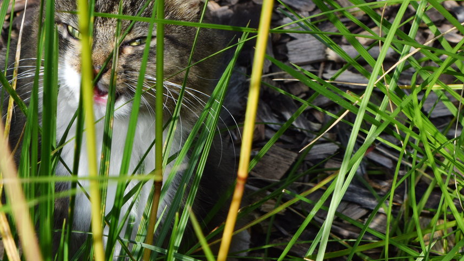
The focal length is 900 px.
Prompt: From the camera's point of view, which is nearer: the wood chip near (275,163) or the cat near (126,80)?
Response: The cat.

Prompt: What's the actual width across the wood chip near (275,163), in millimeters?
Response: 25 mm.

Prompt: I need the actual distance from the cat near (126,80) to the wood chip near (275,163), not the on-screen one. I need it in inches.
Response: 6.9 in.

